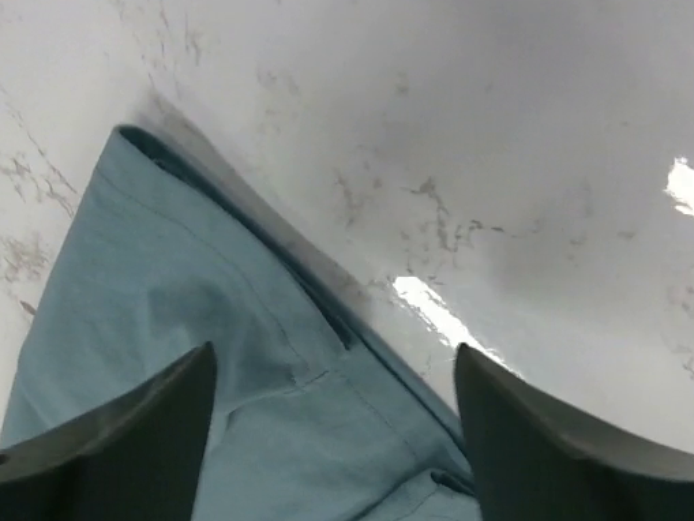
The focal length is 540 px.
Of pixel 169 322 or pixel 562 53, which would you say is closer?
pixel 562 53

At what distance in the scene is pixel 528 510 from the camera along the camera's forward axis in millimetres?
93

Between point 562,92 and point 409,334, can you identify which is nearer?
point 562,92

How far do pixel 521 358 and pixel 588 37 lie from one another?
9.6 centimetres

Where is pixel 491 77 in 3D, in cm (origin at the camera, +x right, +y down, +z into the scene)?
(4.1, -5.2, 15.3)

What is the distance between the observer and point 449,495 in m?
0.198

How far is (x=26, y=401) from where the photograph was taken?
0.290 metres

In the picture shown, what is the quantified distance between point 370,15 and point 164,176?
0.324 feet

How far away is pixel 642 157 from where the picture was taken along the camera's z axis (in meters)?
0.144

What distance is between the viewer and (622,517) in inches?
2.43

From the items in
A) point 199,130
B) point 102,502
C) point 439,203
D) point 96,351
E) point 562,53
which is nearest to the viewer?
point 102,502

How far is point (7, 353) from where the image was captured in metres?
0.286

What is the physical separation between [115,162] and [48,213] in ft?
0.171

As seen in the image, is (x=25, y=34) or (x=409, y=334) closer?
(x=409, y=334)

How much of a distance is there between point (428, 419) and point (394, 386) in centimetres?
1.7

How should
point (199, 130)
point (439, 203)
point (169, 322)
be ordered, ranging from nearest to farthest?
point (439, 203)
point (199, 130)
point (169, 322)

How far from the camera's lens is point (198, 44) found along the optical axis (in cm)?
18.5

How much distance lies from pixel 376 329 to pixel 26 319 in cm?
19.4

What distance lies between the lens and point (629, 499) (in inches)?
2.38

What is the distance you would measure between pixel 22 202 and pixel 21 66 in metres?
0.061

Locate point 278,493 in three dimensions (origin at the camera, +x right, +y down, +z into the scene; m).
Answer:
(-0.031, 0.105, 0.236)

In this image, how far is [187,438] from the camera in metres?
0.119

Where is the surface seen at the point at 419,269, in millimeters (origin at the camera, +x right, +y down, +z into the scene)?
(24, 3, 178)
